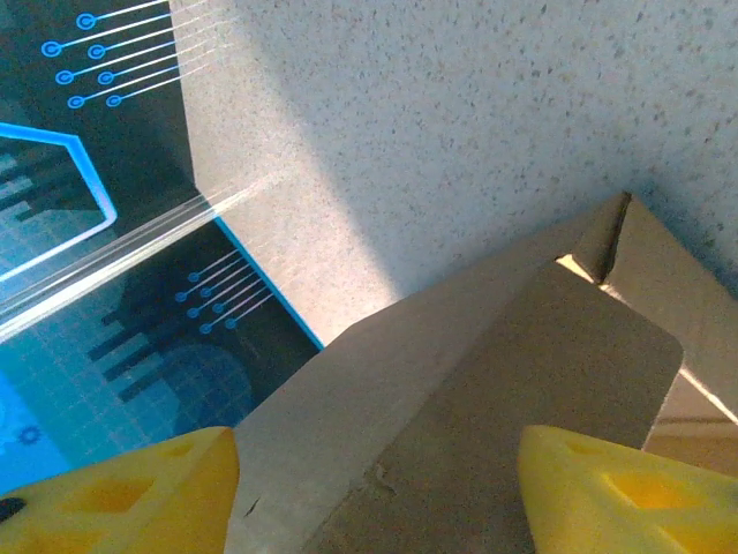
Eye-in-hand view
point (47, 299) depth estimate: 717 millimeters
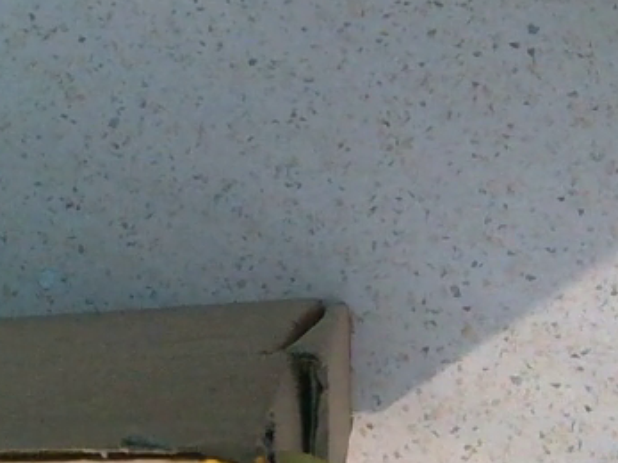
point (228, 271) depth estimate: 280 millimeters
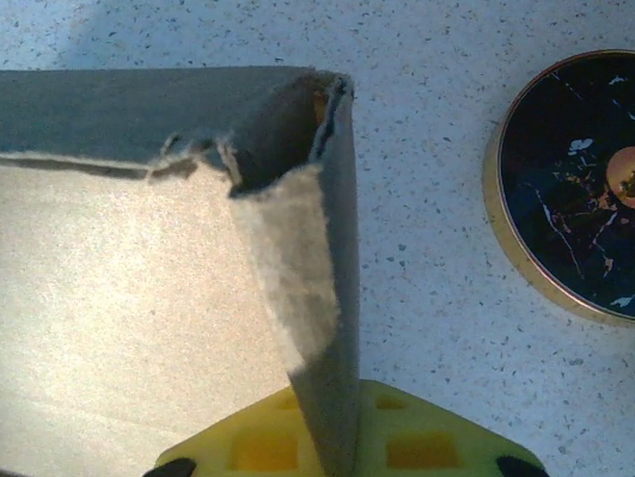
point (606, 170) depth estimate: 240 millimeters
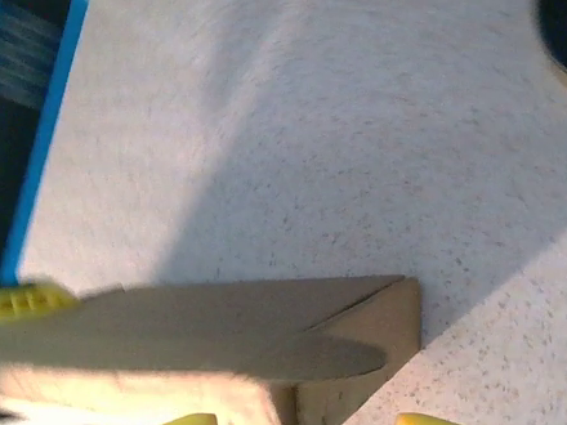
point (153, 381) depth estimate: 199 millimeters
